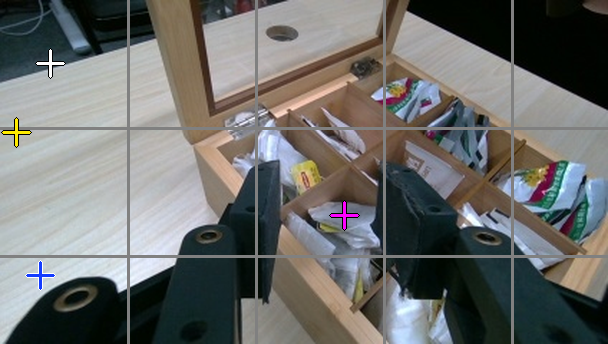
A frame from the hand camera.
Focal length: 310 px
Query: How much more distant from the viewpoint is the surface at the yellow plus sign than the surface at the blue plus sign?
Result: 8.1 cm
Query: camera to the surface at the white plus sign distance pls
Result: 136.7 cm
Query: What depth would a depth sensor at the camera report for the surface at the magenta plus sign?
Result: 20.1 cm
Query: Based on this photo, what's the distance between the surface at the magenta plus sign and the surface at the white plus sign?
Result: 171.3 cm
